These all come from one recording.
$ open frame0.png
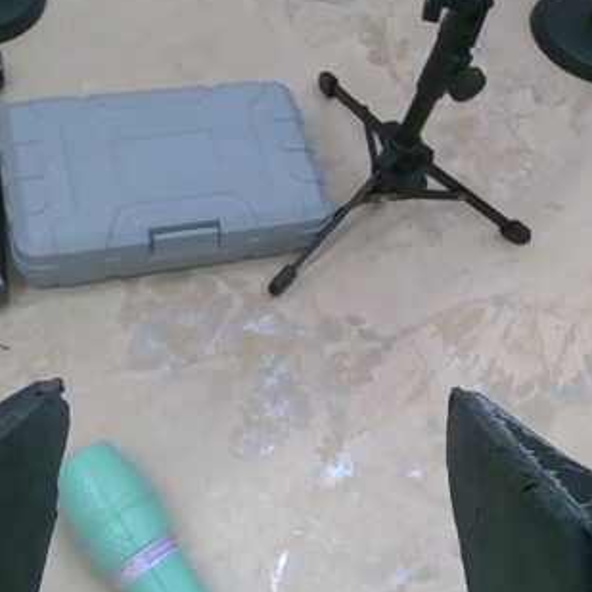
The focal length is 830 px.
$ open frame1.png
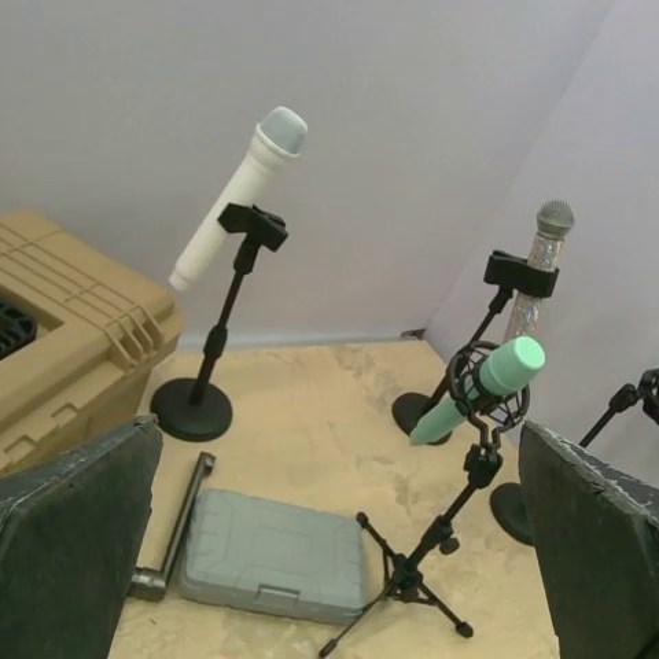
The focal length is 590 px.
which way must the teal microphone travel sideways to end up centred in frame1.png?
left
